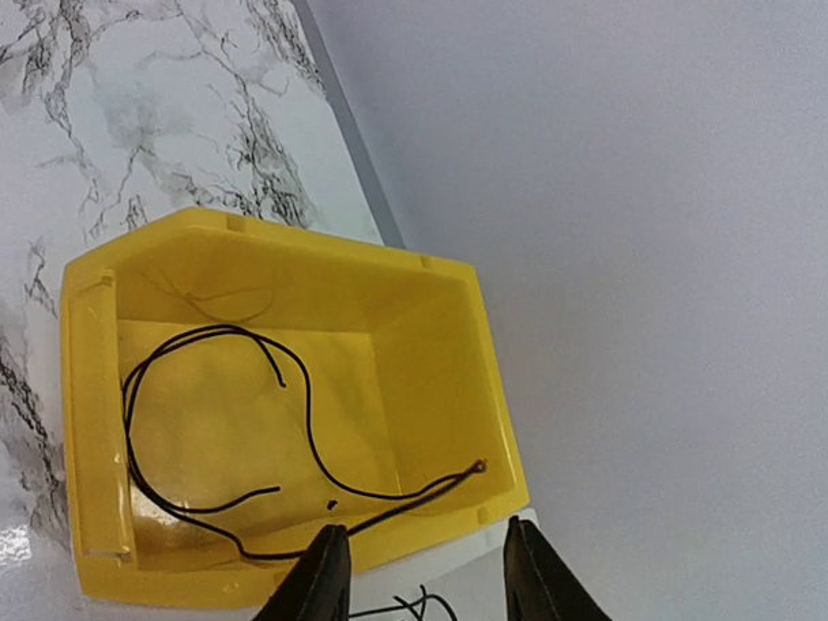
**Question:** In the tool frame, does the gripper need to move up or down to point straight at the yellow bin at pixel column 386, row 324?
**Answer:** Down.

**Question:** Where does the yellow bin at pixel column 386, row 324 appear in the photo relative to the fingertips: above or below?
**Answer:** Above.

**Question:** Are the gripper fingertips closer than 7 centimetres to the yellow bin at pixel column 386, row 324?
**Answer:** No.

